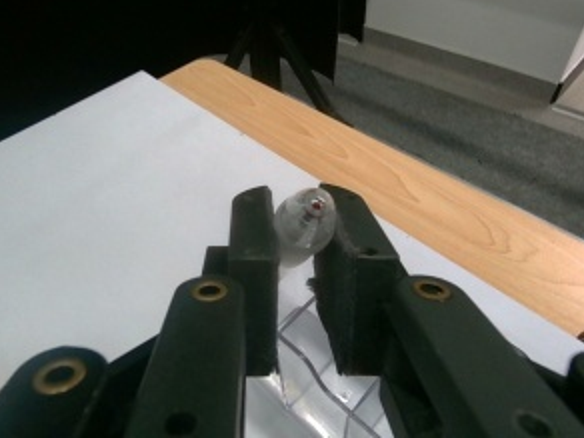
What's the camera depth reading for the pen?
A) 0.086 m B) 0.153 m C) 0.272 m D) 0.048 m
A)
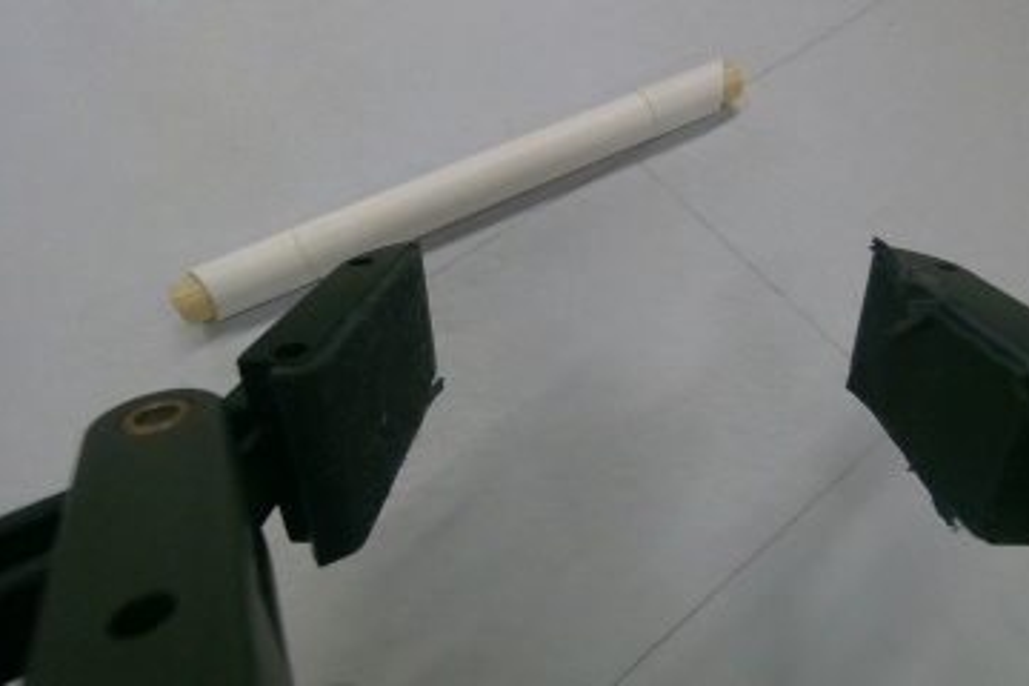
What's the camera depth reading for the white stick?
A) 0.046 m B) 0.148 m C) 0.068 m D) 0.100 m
B)
